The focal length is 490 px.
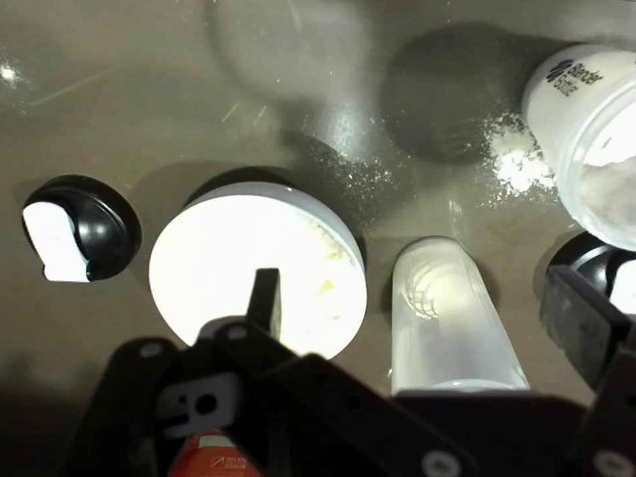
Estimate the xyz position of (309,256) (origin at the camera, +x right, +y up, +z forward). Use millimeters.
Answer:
(-6, -13, 347)

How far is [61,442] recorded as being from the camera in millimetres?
595

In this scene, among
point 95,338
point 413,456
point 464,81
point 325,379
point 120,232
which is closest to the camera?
point 413,456

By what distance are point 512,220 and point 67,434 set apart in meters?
0.557

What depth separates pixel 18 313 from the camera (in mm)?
492

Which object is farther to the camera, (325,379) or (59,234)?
(59,234)

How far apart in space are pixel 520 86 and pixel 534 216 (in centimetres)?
10.6

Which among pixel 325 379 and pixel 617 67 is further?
pixel 617 67

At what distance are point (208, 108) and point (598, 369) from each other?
314 millimetres

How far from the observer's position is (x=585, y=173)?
307 millimetres

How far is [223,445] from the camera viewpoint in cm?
51.3

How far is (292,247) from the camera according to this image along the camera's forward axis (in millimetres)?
353

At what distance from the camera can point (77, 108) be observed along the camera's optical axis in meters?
0.375

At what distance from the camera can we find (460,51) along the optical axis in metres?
0.329

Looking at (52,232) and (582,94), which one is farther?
(52,232)

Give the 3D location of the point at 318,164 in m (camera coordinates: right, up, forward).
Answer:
(0.000, 0.058, 0.380)

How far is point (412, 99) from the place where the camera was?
348mm

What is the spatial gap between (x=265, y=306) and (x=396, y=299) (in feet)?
0.846

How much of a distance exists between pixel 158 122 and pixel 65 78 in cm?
7.2

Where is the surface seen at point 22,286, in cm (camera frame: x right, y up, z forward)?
(-28.6, -4.6, 47.3)

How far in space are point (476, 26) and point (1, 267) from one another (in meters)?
0.460

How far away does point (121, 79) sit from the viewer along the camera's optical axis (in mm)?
360

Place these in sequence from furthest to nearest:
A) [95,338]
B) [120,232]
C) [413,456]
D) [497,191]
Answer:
[95,338], [120,232], [497,191], [413,456]
